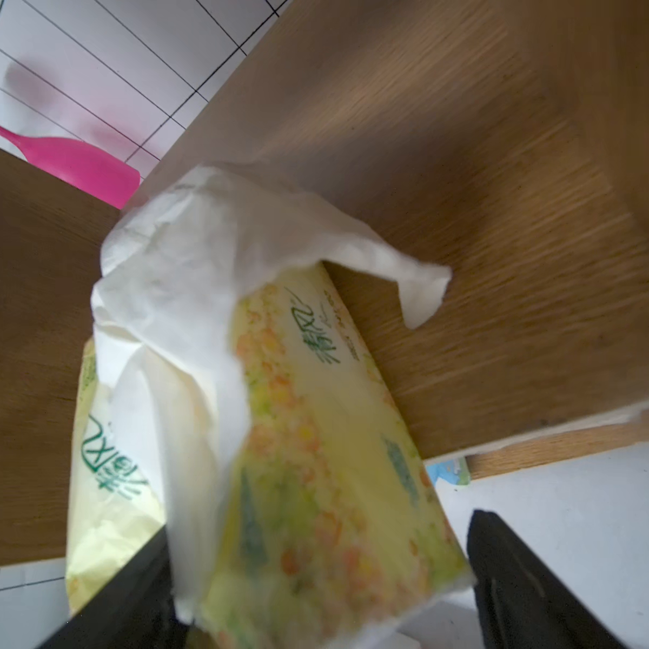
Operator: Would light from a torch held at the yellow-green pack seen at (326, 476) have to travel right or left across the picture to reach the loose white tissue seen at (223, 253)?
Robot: left
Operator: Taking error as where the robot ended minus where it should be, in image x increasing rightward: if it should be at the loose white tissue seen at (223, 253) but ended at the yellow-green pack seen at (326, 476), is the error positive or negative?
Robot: positive
